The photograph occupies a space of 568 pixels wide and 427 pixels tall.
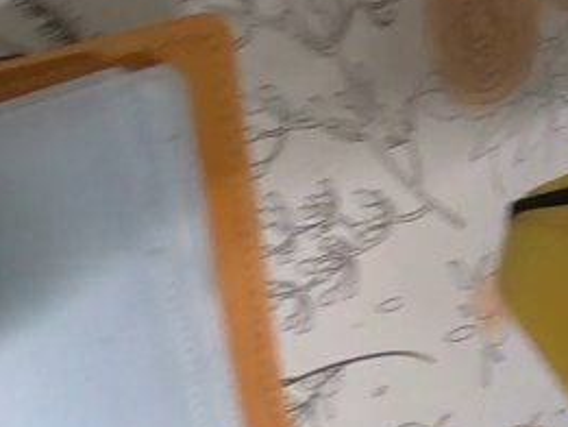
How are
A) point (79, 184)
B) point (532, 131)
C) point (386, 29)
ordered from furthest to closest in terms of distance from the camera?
point (532, 131)
point (386, 29)
point (79, 184)

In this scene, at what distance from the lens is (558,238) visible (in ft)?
0.42

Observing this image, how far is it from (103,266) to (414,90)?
0.09 metres

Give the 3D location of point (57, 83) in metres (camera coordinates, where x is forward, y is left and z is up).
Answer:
(0.129, 0.035, 0.020)

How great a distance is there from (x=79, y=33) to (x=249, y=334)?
0.06 m

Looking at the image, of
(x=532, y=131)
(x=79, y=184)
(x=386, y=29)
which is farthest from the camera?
(x=532, y=131)

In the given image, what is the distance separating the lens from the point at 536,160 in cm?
22.1

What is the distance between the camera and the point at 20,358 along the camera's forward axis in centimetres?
12.4

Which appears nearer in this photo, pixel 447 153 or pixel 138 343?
pixel 138 343

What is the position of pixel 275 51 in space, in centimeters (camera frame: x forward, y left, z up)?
(16.4, 0.2, 3.0)

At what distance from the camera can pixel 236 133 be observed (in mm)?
155

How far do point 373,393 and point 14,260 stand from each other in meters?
0.10

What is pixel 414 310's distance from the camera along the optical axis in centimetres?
19.7

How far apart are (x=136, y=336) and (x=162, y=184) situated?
0.083 feet

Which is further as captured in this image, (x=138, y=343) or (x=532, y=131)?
(x=532, y=131)

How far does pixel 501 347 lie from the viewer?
22.0 cm

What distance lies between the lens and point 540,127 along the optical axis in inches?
8.69

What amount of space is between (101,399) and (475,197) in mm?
110

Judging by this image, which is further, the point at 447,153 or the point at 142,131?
the point at 447,153

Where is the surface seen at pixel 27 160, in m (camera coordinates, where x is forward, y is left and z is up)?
(0.122, 0.037, 0.008)

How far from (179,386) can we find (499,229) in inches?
4.01

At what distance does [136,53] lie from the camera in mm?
140

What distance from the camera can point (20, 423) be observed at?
0.12m
